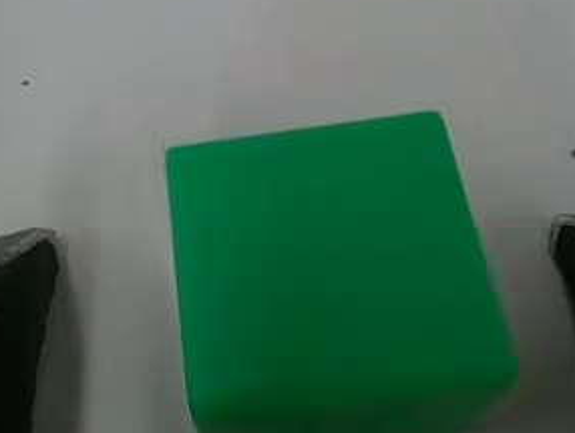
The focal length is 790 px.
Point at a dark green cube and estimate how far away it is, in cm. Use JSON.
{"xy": [330, 286], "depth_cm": 7.4}
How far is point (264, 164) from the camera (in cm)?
8.1
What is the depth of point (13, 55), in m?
0.115
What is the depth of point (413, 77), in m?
0.110
